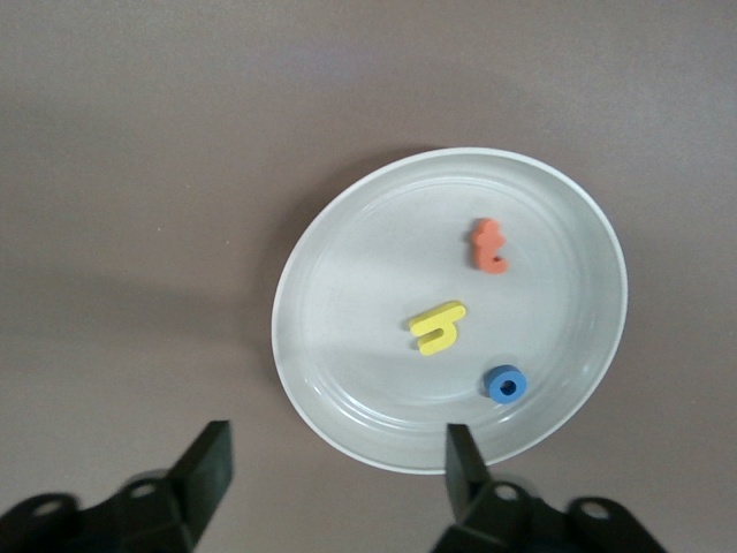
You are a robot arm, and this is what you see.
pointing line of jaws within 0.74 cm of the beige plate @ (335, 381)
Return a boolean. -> false
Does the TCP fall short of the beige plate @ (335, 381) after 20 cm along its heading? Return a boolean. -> false
